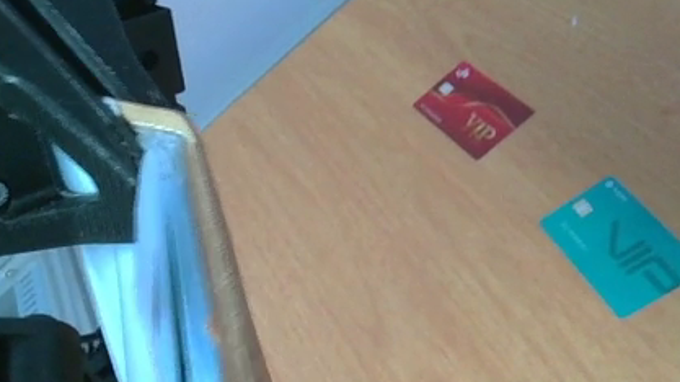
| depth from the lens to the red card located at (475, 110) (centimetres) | 48.7 |
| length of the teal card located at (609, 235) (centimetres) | 8.1 |
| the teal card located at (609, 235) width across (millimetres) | 53 |
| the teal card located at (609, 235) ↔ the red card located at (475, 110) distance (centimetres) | 14.6 |
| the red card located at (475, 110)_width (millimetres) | 52 |
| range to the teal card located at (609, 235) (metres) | 0.394 |
